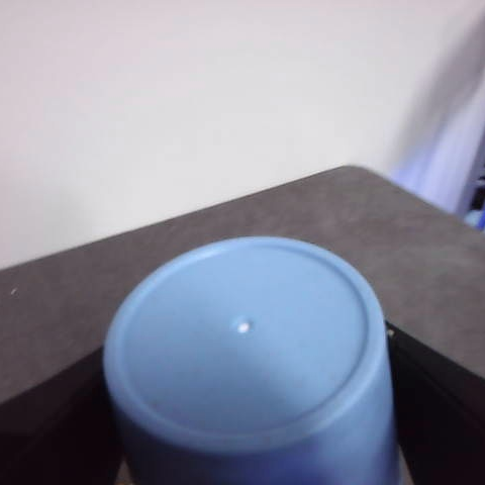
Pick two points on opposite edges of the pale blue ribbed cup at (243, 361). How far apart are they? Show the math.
Real span ≈ 5.5 cm
Edge pixels: (104, 361), (388, 361)
Span in the image = 388 − 104 = 284 px
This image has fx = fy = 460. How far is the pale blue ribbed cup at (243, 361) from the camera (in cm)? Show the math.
Depth = focal length × real span ÷ span in the image = 460 × 5.5 ÷ 284 = 8.9 cm
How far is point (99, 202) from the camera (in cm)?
72.2
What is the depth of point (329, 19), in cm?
80.5
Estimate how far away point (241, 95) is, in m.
0.779
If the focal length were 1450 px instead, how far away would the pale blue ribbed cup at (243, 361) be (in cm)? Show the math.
Depth = focal length × real span ÷ span in the image = 1450 × 5.5 ÷ 284 = 28.1 cm
